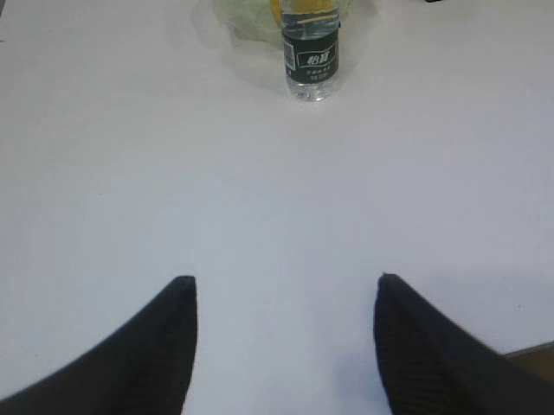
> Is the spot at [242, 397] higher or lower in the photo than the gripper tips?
In the photo, the spot at [242, 397] appears lower than the gripper tips.
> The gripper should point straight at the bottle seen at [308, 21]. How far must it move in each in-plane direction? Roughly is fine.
Roughly 1 in to the right and 3 in up.
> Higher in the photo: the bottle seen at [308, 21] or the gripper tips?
In the photo, the bottle seen at [308, 21] appears higher than the gripper tips.
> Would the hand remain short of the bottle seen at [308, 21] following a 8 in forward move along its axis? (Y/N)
Y.
